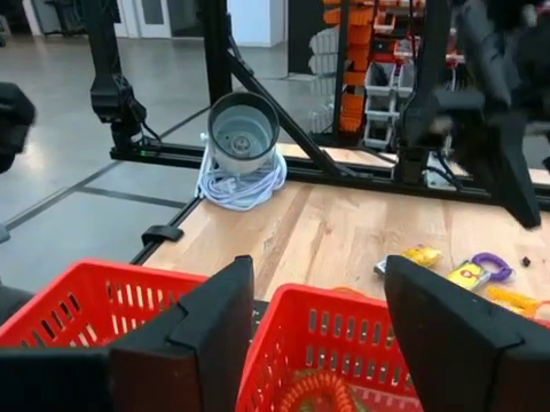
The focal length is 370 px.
Input: Which has the larger distance to the camera, the point at (309, 117) or the point at (86, 330)?
Output: the point at (309, 117)
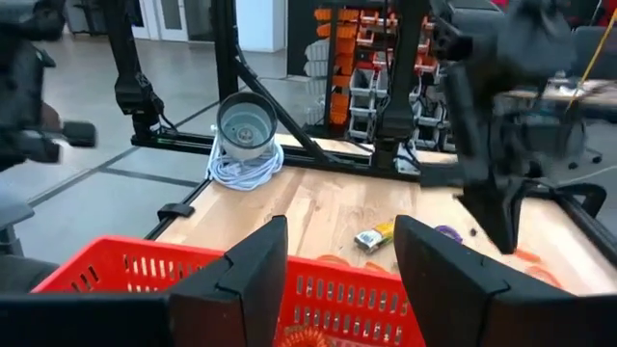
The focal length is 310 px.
Input: Which has the larger distance to the camera, the point at (592, 156) or the point at (113, 190)?
Output: the point at (592, 156)
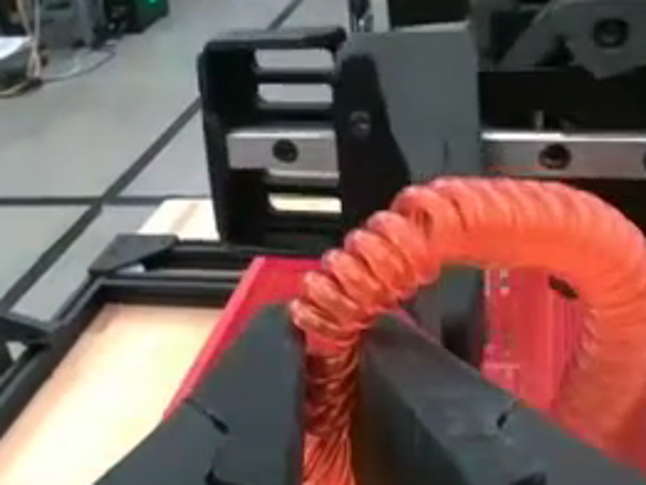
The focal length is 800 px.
Input: Which has the larger distance to the camera, the point at (342, 137) or the point at (6, 379)?
Output: the point at (6, 379)
